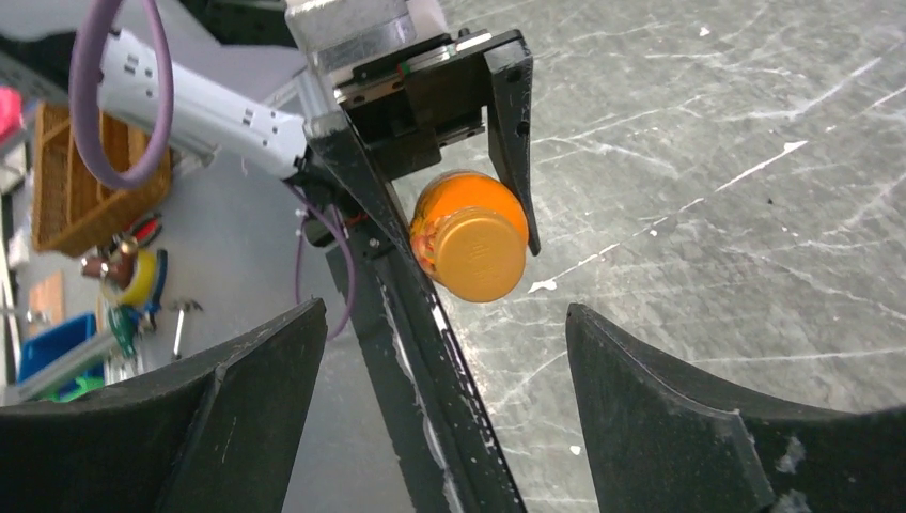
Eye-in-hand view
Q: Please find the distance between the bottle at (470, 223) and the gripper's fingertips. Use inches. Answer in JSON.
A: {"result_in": 2.4}
